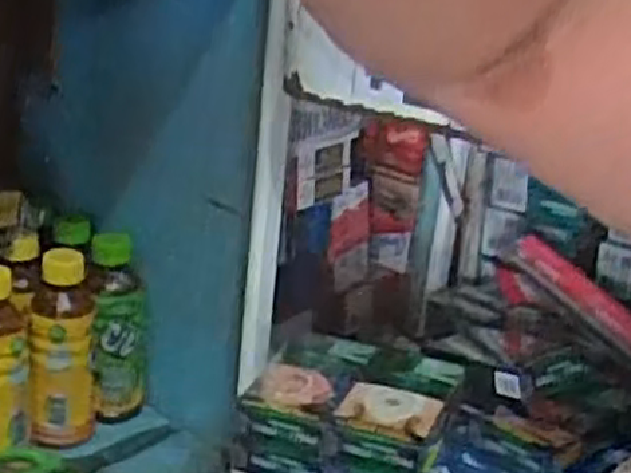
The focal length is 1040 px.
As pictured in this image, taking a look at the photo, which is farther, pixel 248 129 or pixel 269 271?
pixel 269 271

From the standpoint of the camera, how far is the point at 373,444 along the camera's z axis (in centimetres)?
58.3

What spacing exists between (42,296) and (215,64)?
23.7 centimetres

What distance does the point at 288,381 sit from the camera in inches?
24.71

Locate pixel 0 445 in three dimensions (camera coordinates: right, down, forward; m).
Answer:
(-0.230, 0.153, 0.749)

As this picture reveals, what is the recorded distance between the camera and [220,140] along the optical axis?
2.365 ft

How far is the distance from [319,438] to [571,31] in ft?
1.255

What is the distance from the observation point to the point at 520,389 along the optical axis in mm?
669

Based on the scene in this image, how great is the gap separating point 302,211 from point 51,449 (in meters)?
0.269

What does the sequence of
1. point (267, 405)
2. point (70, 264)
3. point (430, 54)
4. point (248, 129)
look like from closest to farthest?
1. point (430, 54)
2. point (267, 405)
3. point (248, 129)
4. point (70, 264)

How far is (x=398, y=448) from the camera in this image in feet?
1.891

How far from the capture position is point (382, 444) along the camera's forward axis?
1.905 feet

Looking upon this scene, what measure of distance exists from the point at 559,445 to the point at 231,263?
284 millimetres

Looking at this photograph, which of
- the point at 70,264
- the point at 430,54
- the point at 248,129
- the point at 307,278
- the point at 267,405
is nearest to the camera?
the point at 430,54

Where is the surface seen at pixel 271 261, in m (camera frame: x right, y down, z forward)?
(-0.033, 0.019, 0.776)

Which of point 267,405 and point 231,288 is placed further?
point 231,288

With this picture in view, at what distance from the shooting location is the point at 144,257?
31.78 inches

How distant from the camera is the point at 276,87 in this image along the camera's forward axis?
64.0 cm

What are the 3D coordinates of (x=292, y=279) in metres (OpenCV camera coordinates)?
(-0.019, 0.035, 0.847)

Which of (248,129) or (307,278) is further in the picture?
(307,278)

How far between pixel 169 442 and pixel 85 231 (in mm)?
187

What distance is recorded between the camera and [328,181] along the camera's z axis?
0.796 meters

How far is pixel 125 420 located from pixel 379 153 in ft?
0.986
